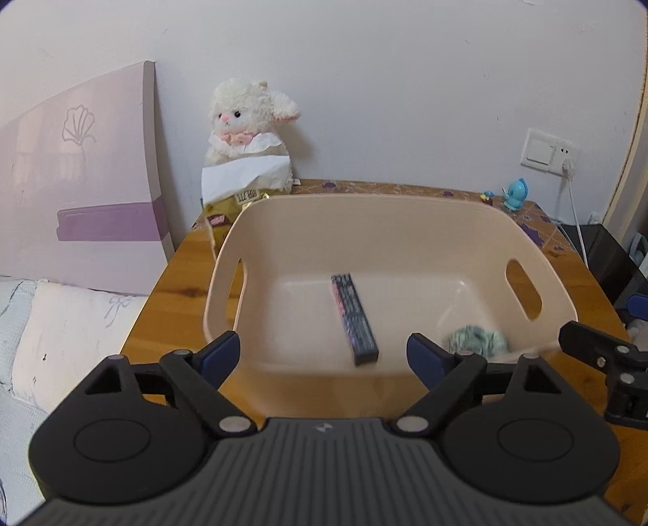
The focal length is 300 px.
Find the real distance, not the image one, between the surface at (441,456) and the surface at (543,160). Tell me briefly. roughly 0.727 m
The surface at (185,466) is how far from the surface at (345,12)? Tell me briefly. ~0.590 m
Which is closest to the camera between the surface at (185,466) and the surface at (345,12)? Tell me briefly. The surface at (185,466), by the look of it.
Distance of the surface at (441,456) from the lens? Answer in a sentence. The camera is 0.048 m from the surface at (441,456).
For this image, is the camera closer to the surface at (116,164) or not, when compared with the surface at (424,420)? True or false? false
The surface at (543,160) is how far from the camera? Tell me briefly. Estimated at 0.526 m.
